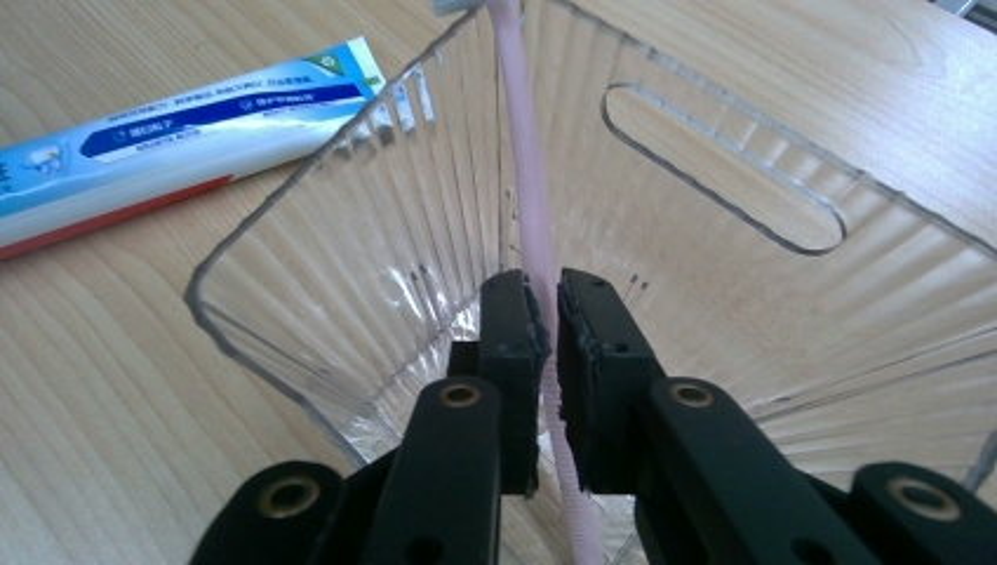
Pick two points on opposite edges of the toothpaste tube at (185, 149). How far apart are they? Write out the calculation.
Physical size ≈ 3.7 cm
Edge pixels: (169, 100), (200, 192)
Apparent size = √((200 − 169)² + (192 − 100)²) = 97 px
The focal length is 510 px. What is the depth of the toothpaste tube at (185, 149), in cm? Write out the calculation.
Distance = focal length × physical size ÷ apparent size = 510 × 3.7 ÷ 97 = 19.5 cm
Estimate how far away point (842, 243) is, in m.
0.092
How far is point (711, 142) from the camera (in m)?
0.233
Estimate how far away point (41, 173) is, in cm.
18.6
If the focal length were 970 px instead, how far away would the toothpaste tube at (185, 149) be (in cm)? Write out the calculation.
Distance = focal length × physical size ÷ apparent size = 970 × 3.7 ÷ 97 = 37.0 cm
